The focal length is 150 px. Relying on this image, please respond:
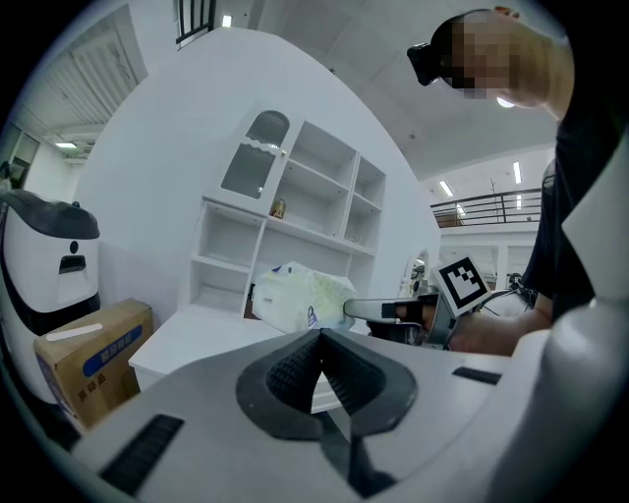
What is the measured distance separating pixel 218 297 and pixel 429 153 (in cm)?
620.4

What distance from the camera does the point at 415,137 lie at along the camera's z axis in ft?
11.181

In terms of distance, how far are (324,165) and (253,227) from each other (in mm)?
681

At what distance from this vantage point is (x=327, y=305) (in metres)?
0.197

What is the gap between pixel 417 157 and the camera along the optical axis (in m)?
3.954

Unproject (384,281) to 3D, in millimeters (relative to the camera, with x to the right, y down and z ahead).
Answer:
(643, 271, 1309)

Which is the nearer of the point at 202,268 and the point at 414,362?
the point at 414,362

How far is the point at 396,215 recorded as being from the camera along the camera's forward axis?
4.441 ft

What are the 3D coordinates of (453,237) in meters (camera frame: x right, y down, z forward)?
(3.645, -0.413, 3.100)

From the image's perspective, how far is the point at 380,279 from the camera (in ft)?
4.207

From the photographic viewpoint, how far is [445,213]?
347.2cm

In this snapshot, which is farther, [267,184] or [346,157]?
[346,157]

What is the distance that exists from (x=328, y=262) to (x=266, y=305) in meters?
0.881

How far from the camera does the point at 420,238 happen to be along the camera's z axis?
1.576 metres

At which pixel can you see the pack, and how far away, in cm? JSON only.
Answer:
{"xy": [299, 299], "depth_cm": 18.0}

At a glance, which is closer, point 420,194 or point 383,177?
point 383,177

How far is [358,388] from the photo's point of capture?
62 millimetres

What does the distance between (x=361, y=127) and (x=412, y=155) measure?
458.6cm
